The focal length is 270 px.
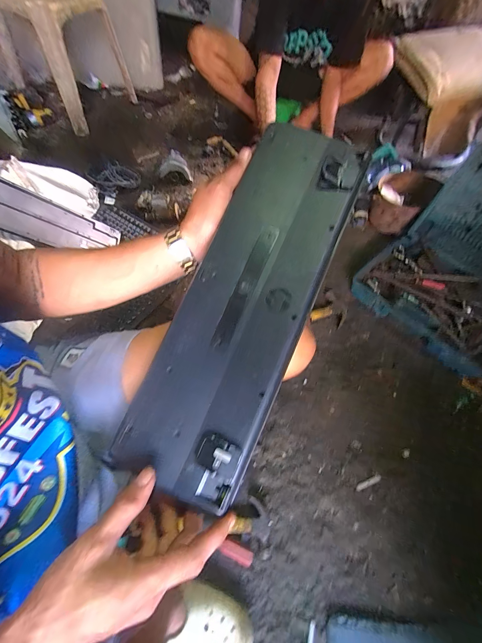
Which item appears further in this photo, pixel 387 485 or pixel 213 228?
pixel 387 485

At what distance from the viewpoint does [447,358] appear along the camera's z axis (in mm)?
697

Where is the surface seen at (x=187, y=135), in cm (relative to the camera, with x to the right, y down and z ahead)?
(-27.8, -95.8, 137.6)

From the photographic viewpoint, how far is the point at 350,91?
3.548 ft

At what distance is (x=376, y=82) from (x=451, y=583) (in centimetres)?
146.0

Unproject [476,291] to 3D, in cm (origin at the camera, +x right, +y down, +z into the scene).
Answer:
(64.8, -8.3, 73.5)

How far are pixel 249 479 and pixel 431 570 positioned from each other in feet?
1.209

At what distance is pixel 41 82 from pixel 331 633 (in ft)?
7.017

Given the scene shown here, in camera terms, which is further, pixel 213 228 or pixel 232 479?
pixel 213 228

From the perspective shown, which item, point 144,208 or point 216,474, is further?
point 144,208

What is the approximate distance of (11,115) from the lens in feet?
3.755

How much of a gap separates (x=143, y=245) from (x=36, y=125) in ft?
4.588

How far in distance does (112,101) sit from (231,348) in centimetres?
177.5

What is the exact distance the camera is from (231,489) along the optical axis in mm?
236

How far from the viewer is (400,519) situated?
1.786 ft

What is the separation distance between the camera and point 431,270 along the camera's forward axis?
80.2 cm

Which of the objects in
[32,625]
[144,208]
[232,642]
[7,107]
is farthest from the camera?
[7,107]

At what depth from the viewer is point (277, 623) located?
0.479 m

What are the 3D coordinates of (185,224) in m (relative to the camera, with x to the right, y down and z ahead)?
(-0.064, -0.113, 0.311)

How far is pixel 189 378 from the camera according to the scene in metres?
0.273

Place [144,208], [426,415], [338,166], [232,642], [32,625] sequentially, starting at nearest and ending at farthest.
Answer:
[32,625]
[338,166]
[232,642]
[426,415]
[144,208]

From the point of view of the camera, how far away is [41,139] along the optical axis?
1180mm

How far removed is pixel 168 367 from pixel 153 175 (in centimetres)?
111.7
